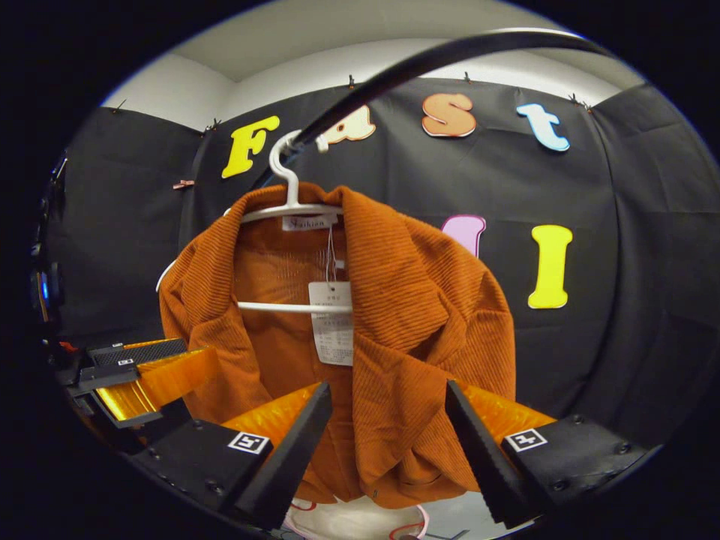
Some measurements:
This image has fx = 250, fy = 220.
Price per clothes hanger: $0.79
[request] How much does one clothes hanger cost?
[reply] $0.79 per hanger
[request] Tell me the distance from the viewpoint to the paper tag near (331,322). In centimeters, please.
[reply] 21.4 centimetres.
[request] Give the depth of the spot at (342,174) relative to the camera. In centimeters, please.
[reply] 74.3 centimetres.
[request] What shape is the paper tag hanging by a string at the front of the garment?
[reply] It is a rectangle.
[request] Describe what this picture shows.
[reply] A wide-angle view past black and orange gripper fingers shows an orange-brown corduroy jacket on a white hanger, with colourful letters on black cloth behind it.
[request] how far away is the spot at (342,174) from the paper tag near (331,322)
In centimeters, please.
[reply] 67.4 centimetres.
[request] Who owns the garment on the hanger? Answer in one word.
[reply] Unknown
